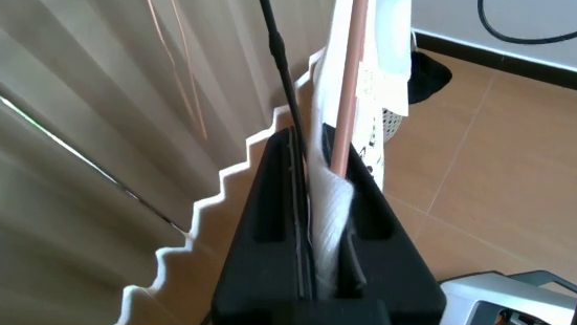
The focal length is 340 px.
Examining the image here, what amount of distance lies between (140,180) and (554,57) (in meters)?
1.643

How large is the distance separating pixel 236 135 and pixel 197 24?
48.7 centimetres

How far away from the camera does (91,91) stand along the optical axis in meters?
0.818

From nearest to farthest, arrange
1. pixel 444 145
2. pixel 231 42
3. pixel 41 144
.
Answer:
pixel 41 144
pixel 231 42
pixel 444 145

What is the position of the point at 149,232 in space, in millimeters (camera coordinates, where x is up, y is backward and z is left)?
(-251, -1219, 503)

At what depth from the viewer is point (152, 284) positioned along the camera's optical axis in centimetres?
135.2

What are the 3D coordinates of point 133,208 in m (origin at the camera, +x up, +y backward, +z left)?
(-0.149, -1.106, 0.510)

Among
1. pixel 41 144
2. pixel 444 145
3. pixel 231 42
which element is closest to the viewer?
pixel 41 144

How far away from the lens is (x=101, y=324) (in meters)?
1.239

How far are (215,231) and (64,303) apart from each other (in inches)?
21.89

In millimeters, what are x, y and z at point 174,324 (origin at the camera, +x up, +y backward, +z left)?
(-595, -1252, 422)

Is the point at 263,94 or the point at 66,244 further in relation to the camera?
the point at 263,94

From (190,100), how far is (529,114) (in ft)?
4.463

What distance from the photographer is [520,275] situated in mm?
967

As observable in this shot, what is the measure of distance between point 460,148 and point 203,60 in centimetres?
108.0

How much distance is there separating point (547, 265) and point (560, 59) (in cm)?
81.6

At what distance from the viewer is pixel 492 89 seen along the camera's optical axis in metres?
1.540

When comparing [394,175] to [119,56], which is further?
[394,175]

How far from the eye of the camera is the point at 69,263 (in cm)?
101.6

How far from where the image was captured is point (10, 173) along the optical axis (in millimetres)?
761

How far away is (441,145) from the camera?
57.12 inches

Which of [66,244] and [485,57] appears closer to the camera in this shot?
[66,244]

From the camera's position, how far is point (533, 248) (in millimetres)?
1168
